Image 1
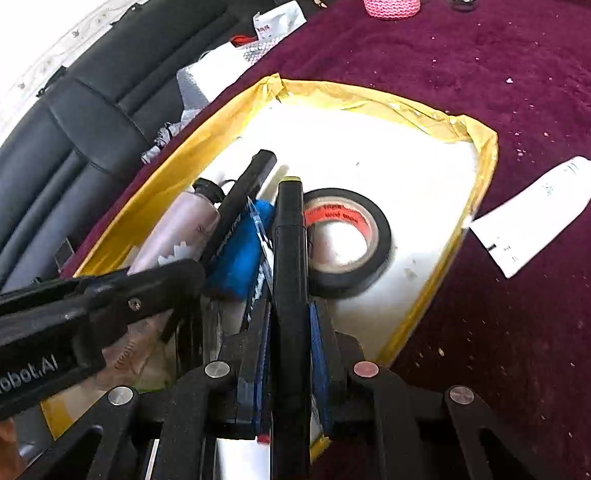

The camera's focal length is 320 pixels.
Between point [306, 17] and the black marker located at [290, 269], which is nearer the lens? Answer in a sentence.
Out of the black marker located at [290, 269] and point [306, 17], closest to the camera is the black marker located at [290, 269].
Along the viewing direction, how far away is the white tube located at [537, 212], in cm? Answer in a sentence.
The white tube located at [537, 212] lies at roughly 14.4 cm from the camera.
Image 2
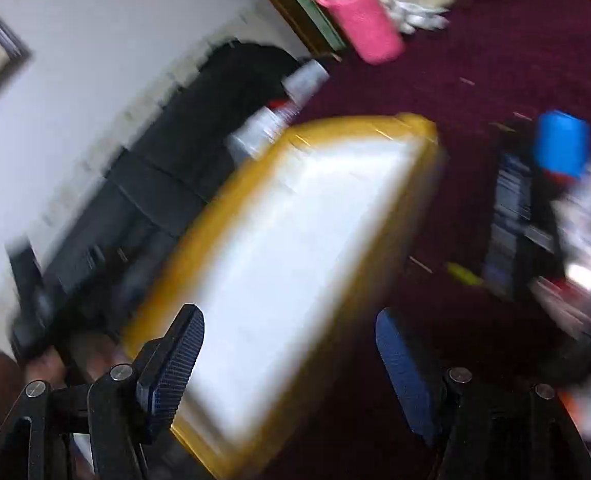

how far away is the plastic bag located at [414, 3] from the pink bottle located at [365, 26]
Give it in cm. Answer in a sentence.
The pink bottle located at [365, 26] and the plastic bag located at [414, 3] are 17.4 cm apart.
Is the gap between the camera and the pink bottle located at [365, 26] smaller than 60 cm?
yes
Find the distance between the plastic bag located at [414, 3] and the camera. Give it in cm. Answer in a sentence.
Measured from the camera, the plastic bag located at [414, 3] is 44.6 cm away.
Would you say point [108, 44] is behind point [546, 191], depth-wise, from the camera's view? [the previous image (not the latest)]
yes
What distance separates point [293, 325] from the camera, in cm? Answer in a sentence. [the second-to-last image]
Along the camera's viewing axis, point [293, 325] is 11.2 cm out.
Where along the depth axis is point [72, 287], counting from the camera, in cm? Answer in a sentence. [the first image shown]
From the lens, point [72, 287] is about 12.9 cm away.
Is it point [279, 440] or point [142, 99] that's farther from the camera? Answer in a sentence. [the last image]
Measured from the camera, the farther of point [279, 440] and point [142, 99] is point [142, 99].
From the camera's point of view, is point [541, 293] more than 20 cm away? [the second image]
no
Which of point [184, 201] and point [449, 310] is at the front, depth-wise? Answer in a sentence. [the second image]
Point [184, 201] and point [449, 310] differ in depth, and the closer of them is point [449, 310].
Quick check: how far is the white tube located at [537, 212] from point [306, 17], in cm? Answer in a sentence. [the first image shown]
The distance from the white tube located at [537, 212] to point [306, 17] is 106.9 cm.
